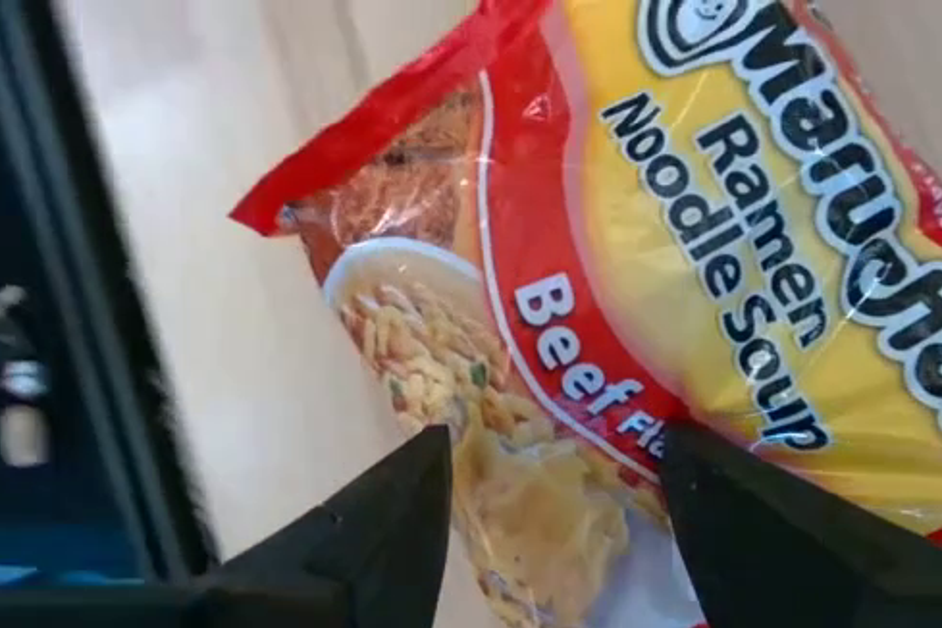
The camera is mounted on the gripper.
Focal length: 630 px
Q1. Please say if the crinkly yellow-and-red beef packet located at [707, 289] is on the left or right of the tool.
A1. Right.

